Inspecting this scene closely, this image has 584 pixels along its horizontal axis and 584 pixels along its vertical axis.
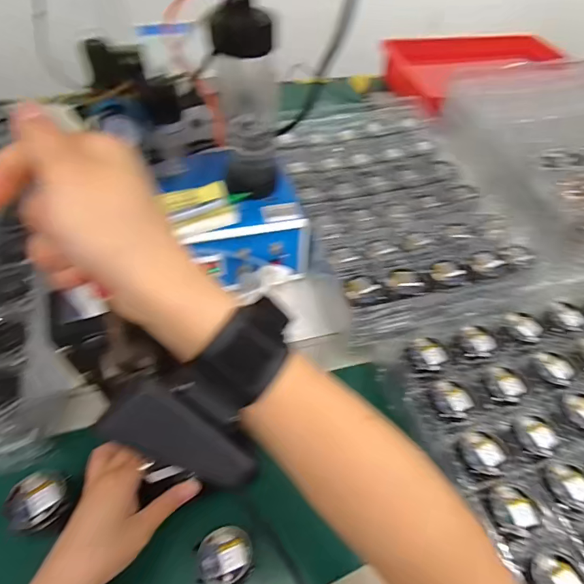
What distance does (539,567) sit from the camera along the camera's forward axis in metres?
0.328

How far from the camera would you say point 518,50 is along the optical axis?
1.005m

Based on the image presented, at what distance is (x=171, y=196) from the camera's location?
470mm

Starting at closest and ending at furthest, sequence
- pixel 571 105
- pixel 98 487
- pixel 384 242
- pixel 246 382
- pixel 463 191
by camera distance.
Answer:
1. pixel 246 382
2. pixel 98 487
3. pixel 384 242
4. pixel 463 191
5. pixel 571 105

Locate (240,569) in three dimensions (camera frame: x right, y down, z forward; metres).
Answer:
(-0.045, 0.245, 0.353)

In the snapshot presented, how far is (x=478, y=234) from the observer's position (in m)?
0.552

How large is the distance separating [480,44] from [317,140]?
646 mm

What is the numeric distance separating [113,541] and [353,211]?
479 millimetres

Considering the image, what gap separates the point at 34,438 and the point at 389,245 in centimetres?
45.8

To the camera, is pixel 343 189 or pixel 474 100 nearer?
pixel 343 189

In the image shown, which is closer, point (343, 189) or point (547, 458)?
point (547, 458)

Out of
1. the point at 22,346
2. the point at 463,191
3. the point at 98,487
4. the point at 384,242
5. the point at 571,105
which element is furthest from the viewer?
the point at 571,105

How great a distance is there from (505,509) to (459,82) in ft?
2.329

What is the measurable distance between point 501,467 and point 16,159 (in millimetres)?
442

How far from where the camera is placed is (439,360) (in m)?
0.453

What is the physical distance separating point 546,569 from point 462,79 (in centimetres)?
76.0

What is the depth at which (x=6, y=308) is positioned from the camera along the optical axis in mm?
455

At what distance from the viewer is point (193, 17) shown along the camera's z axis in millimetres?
381

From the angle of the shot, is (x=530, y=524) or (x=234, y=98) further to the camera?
(x=234, y=98)

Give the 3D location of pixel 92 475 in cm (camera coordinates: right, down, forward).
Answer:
(-17.3, 16.0, 35.7)

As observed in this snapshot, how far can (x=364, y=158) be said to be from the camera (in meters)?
0.680

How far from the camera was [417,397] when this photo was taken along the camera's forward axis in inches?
16.63

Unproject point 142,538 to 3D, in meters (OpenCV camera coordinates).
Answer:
(-0.122, 0.203, 0.333)
